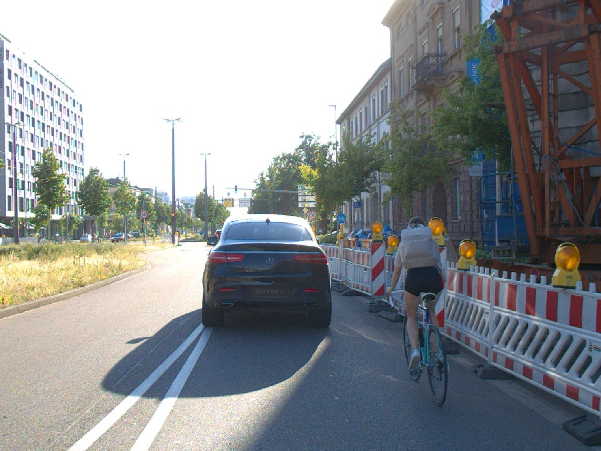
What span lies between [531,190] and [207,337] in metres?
5.02

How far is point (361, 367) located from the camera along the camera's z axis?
7296 millimetres

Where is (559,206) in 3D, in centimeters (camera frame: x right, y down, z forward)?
(401, -28, 1024)

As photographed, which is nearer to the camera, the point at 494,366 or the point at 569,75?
the point at 494,366

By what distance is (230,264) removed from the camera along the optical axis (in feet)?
30.4

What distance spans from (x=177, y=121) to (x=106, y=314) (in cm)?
5747

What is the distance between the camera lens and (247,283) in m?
9.13

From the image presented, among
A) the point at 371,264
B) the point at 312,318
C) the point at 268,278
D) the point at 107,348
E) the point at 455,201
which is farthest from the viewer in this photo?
the point at 455,201

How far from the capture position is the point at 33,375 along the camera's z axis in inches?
265

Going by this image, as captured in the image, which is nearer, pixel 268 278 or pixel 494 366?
pixel 494 366

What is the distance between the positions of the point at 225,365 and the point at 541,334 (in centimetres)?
338

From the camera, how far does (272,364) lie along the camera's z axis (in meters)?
7.42

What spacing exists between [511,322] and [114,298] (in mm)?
9792

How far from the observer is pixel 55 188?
32.7 meters

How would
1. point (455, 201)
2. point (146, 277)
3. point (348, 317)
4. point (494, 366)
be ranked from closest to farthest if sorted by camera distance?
point (494, 366), point (348, 317), point (146, 277), point (455, 201)

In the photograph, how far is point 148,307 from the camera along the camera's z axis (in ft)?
41.9

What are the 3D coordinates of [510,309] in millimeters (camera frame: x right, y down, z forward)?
(2163, 824, 6784)

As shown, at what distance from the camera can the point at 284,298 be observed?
30.2ft

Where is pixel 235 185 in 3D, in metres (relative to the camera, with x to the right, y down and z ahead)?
(-6.54, -3.87, 66.12)

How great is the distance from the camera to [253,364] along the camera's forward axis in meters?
7.44

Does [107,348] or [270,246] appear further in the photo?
[270,246]

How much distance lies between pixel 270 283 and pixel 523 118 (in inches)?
163

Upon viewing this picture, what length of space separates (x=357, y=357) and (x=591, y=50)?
4.62 meters
